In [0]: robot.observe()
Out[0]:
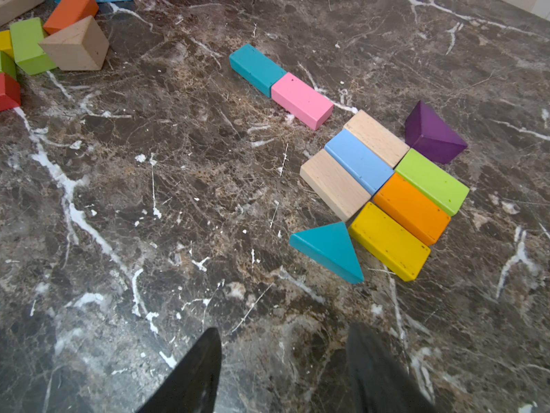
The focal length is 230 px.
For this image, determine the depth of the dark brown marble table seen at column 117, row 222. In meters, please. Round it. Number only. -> 0.20
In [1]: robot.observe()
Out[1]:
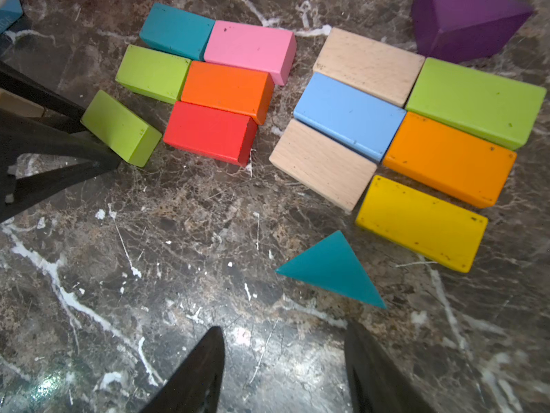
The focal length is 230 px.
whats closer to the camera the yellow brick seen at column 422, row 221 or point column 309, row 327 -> yellow brick seen at column 422, row 221
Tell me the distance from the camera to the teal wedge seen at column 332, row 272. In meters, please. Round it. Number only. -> 0.11
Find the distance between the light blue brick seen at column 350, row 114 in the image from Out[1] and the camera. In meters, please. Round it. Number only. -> 0.14
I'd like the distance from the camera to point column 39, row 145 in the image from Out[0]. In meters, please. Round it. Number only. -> 0.23
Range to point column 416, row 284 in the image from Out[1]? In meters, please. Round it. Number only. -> 0.13
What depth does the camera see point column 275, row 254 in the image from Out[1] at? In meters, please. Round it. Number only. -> 0.15
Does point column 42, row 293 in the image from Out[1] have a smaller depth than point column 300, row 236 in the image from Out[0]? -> no
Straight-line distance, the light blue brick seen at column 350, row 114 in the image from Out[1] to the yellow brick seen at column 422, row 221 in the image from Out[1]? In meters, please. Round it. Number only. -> 0.07
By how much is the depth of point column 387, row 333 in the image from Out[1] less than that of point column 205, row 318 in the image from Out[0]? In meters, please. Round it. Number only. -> 0.04
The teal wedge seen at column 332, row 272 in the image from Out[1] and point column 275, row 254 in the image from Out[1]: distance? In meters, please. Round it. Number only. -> 0.05
